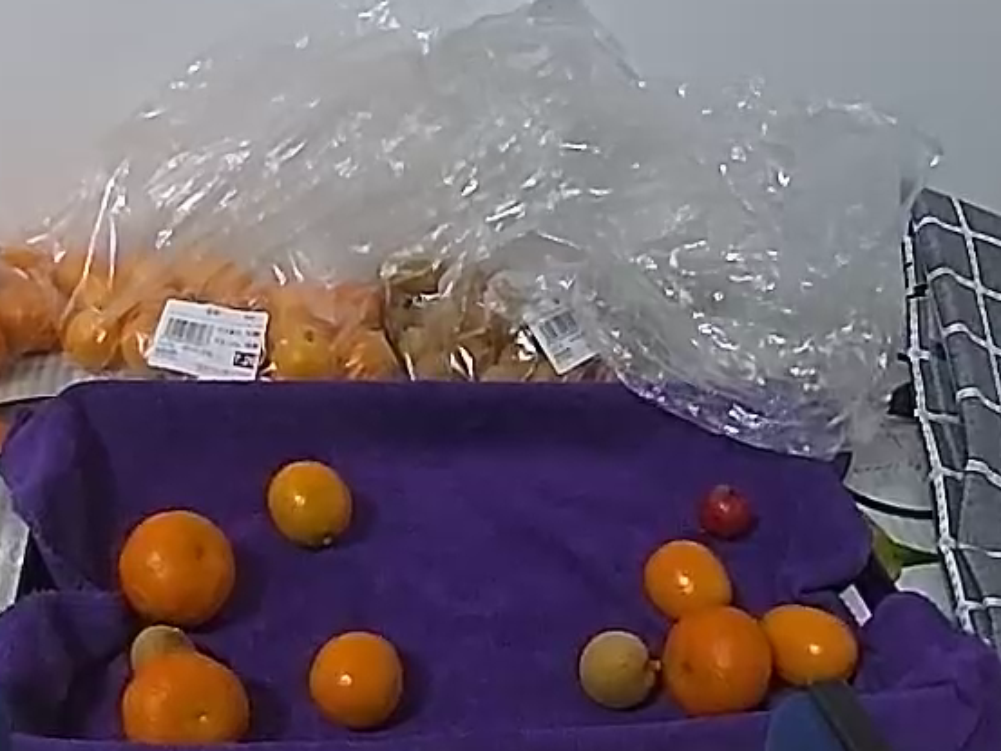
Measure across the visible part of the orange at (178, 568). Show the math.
Real span: about 4.2 cm
Endpoints: (118, 568), (234, 568)
Span in pixels = 234 - 118 = 116 px
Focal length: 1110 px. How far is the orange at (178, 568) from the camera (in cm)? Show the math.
Depth = focal length * real span / span in pixels = 1110 * 4.2 / 116 = 40.2 cm
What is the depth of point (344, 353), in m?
0.546
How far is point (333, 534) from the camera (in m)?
0.444
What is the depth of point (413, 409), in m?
0.499
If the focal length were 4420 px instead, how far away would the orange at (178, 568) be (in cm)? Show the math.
Depth = focal length * real span / span in pixels = 4420 * 4.2 / 116 = 160.0 cm
